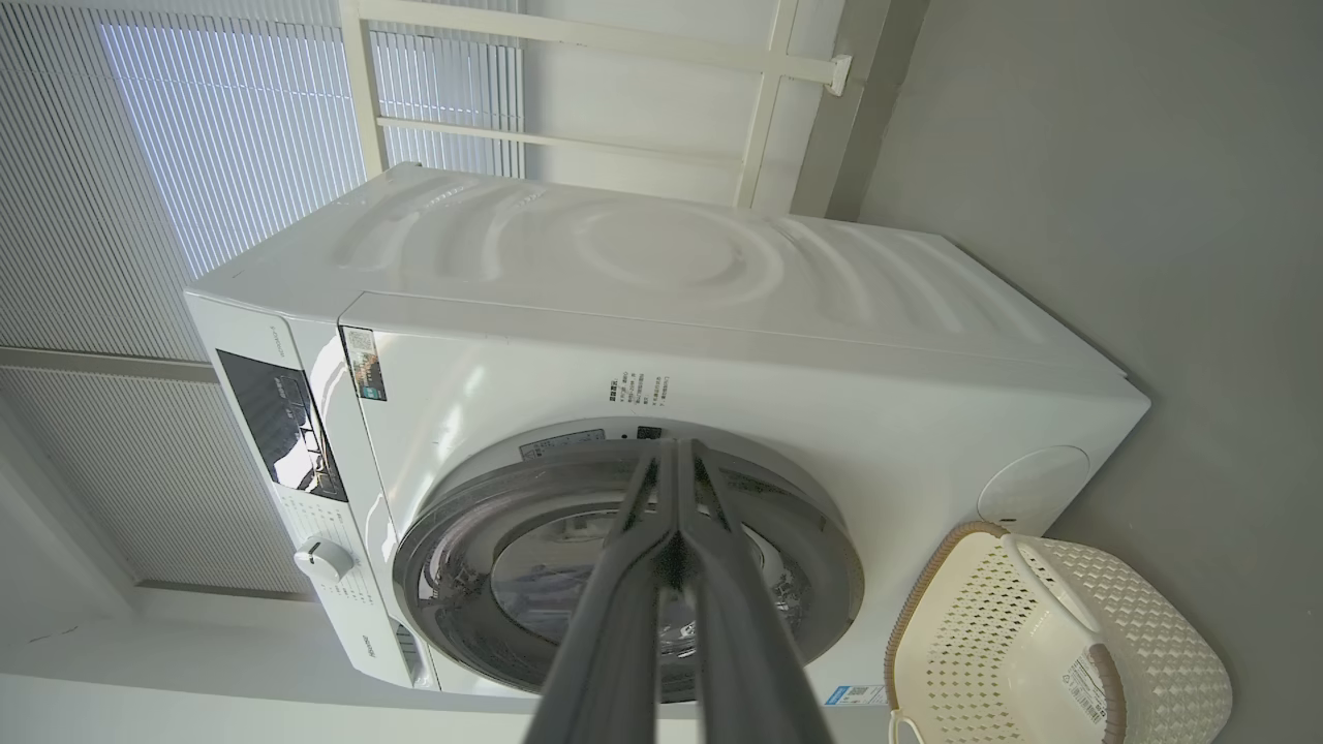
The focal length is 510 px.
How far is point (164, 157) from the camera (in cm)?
105.3
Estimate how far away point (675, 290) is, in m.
0.473
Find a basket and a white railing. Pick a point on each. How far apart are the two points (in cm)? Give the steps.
Basket: at (1045, 654), depth ≈ 52.4 cm
White railing: at (773, 63), depth ≈ 97.6 cm
Offset in the image plane ≈ 91.9 cm
Depth offset = 97.6 − 52.4 = 45.2 cm
Total distance = √(offset in the image plane² + depth offset²) = √(91.9² + 45.2²) = 102.4 cm
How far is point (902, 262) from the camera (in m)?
0.613
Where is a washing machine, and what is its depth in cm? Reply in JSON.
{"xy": [484, 329], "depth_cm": 38.7}
